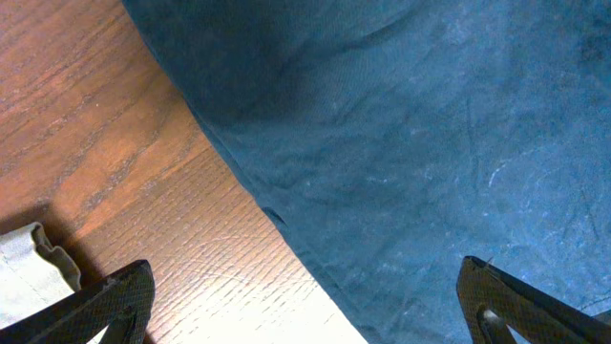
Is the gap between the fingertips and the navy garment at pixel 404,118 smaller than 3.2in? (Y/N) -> N
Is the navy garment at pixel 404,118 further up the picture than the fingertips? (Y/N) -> Y
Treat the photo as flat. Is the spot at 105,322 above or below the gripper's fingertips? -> below
